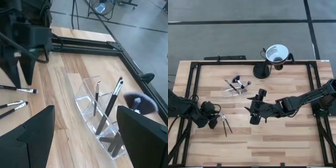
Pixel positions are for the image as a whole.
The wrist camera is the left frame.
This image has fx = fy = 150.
<question>Need depth of the holder at [95, 122] from the camera. (in m) Answer in a sentence.</question>
<answer>The holder at [95, 122] appears at a camera distance of 0.39 metres.</answer>
<question>i need the depth for the spot at pixel [93, 22]
(in m) Answer in a sentence.</question>
<answer>In camera coordinates, the spot at pixel [93, 22] has a depth of 2.89 metres.</answer>
<question>Is the camera more than 6.8 metres away from the spot at pixel [102, 13]?</question>
<answer>no</answer>
